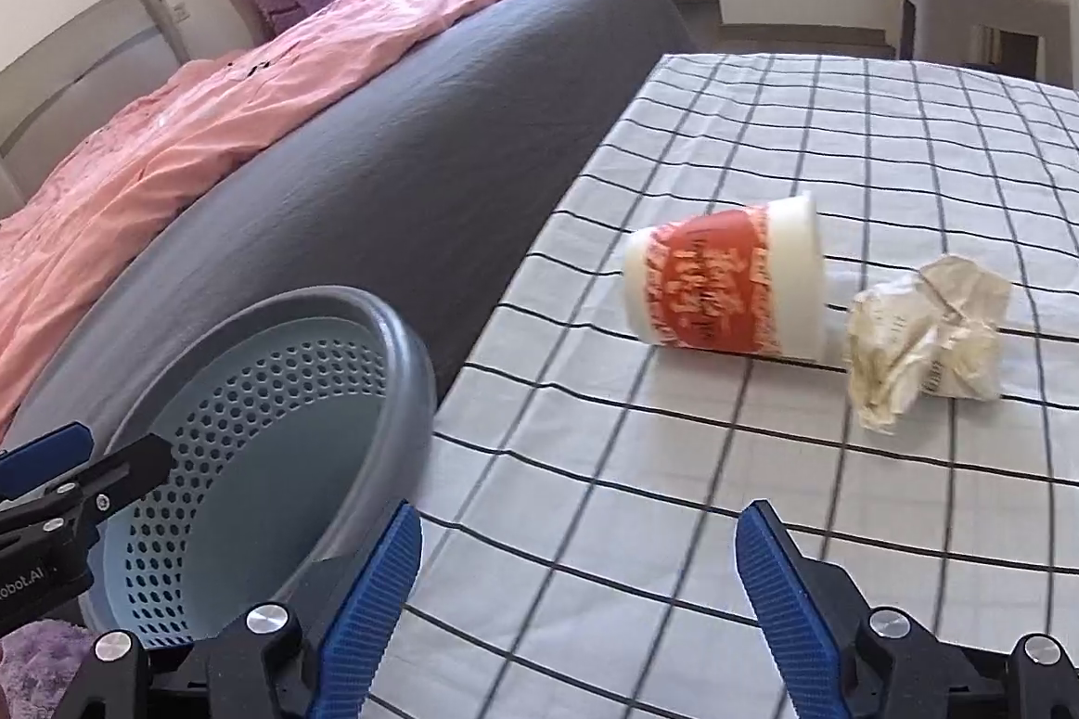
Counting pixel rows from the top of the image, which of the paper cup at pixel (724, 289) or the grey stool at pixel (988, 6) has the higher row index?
the paper cup
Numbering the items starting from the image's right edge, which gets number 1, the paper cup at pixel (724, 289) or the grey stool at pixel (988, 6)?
the grey stool
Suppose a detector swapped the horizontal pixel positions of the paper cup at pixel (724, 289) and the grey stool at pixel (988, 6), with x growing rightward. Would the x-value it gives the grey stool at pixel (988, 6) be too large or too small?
too small
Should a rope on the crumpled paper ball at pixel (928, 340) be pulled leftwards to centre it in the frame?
yes
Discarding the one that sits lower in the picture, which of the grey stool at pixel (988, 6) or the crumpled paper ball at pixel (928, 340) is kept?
the grey stool
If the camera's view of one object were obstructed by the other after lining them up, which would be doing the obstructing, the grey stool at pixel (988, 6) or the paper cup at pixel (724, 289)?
the paper cup
